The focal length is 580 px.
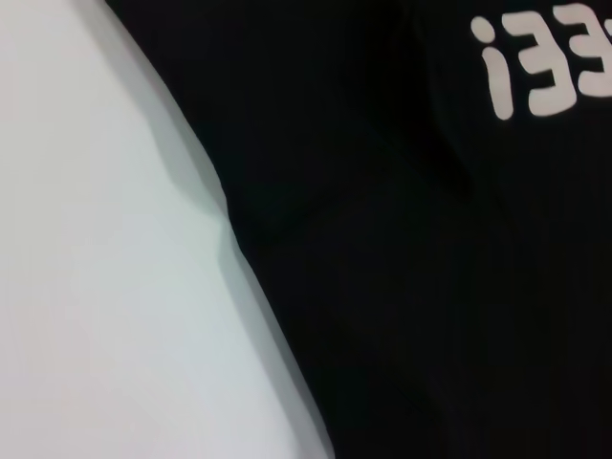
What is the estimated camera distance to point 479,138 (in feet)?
0.860

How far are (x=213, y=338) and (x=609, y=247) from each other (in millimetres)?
191

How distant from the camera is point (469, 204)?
252mm

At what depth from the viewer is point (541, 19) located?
298 millimetres

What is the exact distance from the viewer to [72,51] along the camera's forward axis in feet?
0.699

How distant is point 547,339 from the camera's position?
0.814 ft

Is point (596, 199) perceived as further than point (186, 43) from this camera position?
Yes

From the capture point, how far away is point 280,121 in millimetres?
228

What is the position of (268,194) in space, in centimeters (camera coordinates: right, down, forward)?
(-1.2, -1.4, 21.9)

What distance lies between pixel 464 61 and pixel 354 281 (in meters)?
0.120

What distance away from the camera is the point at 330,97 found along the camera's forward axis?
240 mm

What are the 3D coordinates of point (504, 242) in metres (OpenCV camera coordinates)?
(0.089, 0.004, 0.253)

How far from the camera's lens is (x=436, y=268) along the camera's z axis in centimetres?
23.7

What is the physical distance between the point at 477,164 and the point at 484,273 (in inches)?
1.93

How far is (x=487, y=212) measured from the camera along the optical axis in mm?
254

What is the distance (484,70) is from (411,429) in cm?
16.5

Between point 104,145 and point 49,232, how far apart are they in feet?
0.121

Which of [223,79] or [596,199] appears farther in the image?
[596,199]

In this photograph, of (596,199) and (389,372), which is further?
(596,199)

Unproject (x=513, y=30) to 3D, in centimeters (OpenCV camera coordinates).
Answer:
(10.4, -9.9, 28.7)

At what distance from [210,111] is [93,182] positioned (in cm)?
5.0
